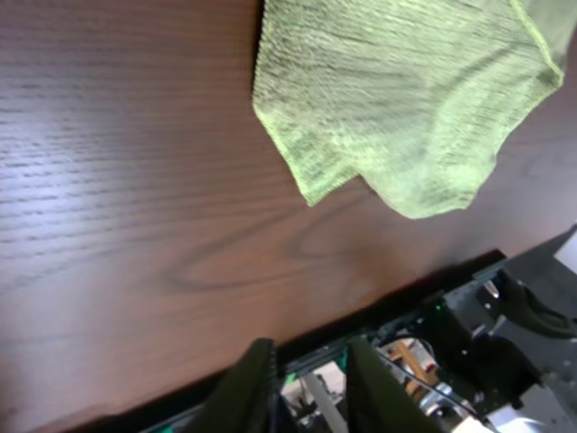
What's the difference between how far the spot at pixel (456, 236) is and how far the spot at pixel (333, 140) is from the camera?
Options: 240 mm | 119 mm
240 mm
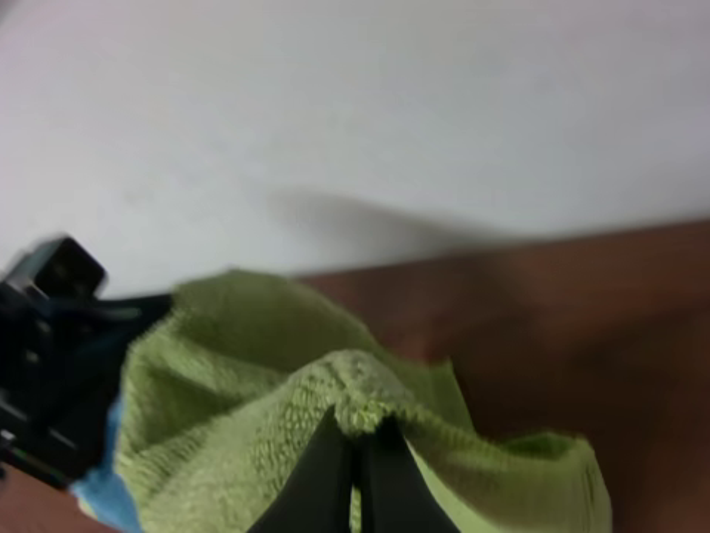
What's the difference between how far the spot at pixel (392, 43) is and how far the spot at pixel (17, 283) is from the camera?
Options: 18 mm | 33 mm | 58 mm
58 mm
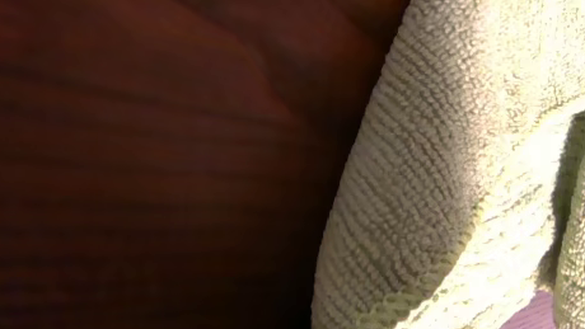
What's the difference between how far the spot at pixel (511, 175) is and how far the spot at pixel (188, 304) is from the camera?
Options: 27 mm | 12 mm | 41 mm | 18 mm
41 mm
